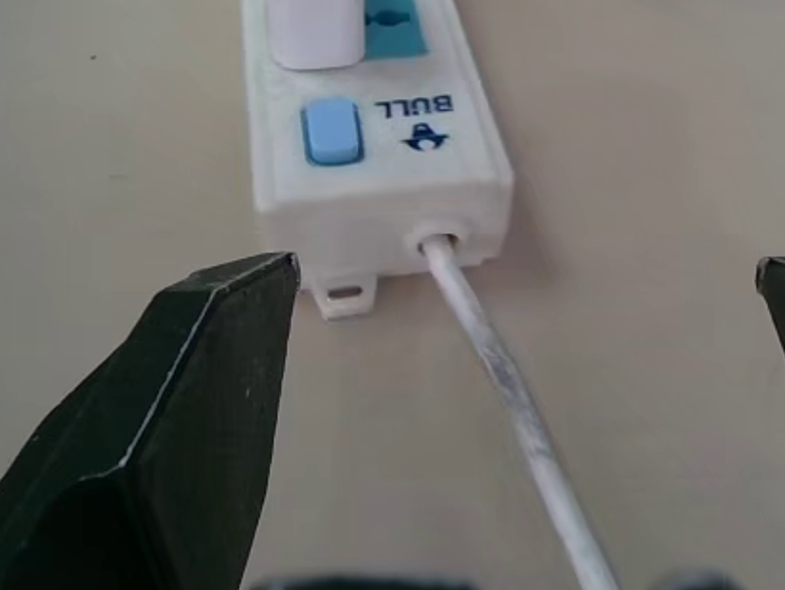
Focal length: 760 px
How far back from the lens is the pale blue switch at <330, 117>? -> Maybe 17.4 centimeters.
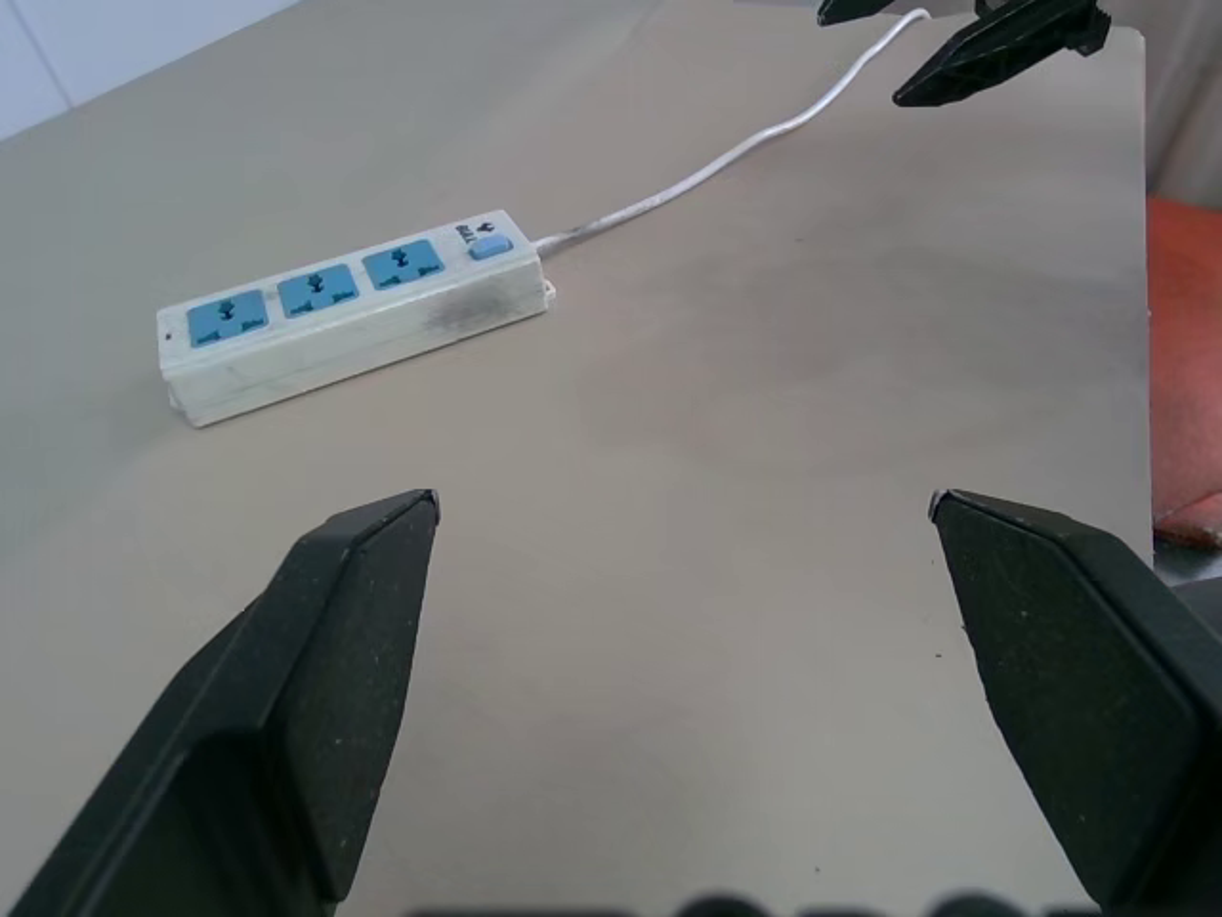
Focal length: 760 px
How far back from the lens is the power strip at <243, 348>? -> Maybe 33.1 centimeters.
